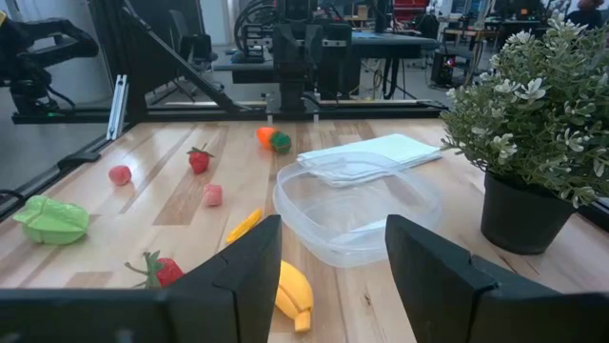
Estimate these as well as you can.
Input: Which sits further from the lens, the point at (361, 308) or the point at (268, 87)?
Output: Between the point at (268, 87) and the point at (361, 308), the more distant from the lens is the point at (268, 87).
Input: Give me the depth of the point at (313, 101). Give it in cm. A rough figure will do.
Output: The depth of the point at (313, 101) is 76 cm.
Input: what depth is the point at (521, 36) at
Give it in cm. A rough figure will do.
Output: The point at (521, 36) has a depth from the camera of 29 cm.
Input: Measure the straight-line distance from the point at (313, 101) to the point at (474, 232). Give it in cm. A rough figure will do.
Output: The real-world distance between the point at (313, 101) and the point at (474, 232) is approximately 51 cm.
Input: How far does the point at (532, 306) lie from the point of view of this shot, in cm? A rough figure will do.
Output: The camera's distance to the point at (532, 306) comes out to 5 cm.
Input: What depth would a depth sensor at the camera report for the point at (474, 232), in cm? A rough figure will do.
Output: Relative to the camera, the point at (474, 232) sits at a depth of 36 cm.
Input: Distance from the point at (361, 308) to the point at (268, 87), in cm? A rough figure will do.
Output: In the real scene, the point at (268, 87) and the point at (361, 308) are separated by 92 cm, point to point.
